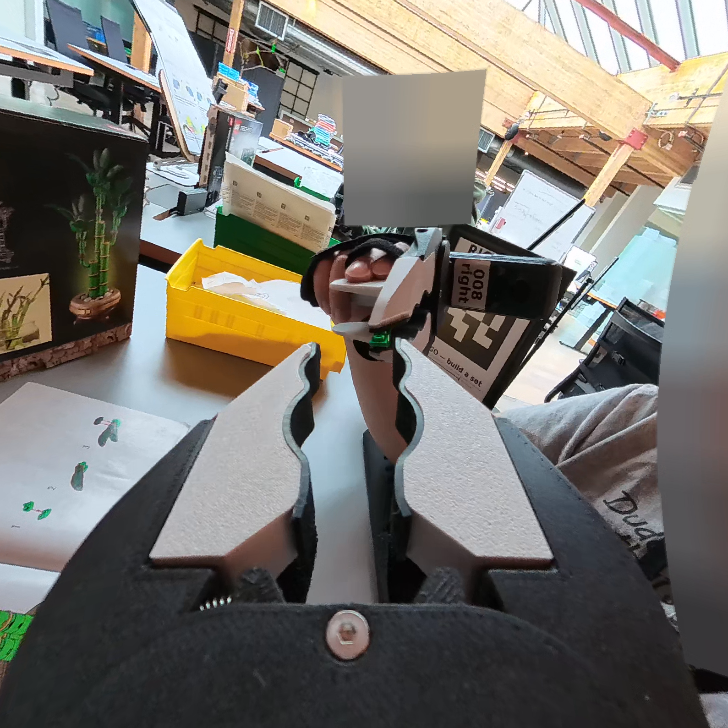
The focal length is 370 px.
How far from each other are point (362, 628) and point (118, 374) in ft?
1.731

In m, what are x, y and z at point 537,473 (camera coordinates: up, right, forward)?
(-0.023, 0.037, 0.078)

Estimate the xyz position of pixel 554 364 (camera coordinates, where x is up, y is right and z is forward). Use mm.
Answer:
(-10, 2104, 4107)

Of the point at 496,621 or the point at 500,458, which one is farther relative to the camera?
the point at 500,458

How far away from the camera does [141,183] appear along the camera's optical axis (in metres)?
0.440

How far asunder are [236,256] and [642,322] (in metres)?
1.711

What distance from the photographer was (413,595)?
0.362m

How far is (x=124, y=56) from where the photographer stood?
453.0 cm

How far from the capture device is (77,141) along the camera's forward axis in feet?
1.169

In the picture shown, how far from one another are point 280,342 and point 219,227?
41.9 centimetres

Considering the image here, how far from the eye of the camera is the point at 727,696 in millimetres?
234

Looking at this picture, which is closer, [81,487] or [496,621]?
[496,621]

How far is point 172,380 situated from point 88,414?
11.1 cm

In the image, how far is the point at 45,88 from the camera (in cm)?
395.2

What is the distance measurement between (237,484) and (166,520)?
14 millimetres

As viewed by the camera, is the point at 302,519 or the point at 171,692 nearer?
the point at 171,692

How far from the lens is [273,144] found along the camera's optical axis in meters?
2.711

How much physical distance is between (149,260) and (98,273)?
0.414 metres

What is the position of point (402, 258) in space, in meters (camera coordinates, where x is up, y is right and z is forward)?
(0.061, 0.022, 0.217)

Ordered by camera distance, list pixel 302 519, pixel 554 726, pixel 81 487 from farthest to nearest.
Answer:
pixel 81 487 > pixel 302 519 > pixel 554 726

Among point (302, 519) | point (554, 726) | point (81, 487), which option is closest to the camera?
point (554, 726)

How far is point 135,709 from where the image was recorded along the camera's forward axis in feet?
0.137

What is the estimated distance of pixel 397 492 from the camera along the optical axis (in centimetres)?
7.4
